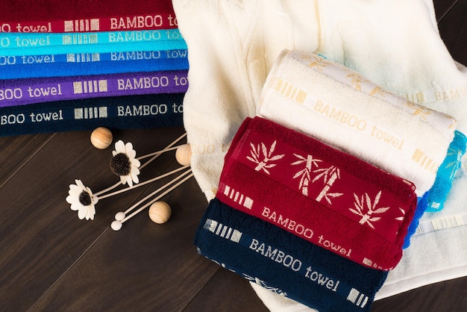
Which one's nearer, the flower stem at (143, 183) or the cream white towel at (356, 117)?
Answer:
The nearer one is the cream white towel.
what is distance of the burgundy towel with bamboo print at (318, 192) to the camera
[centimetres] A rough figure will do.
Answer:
Close to 92 cm.
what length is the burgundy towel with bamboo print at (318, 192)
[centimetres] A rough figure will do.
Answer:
Best guess, 25 cm.
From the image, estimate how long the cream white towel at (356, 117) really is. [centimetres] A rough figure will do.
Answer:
Approximately 25 cm.
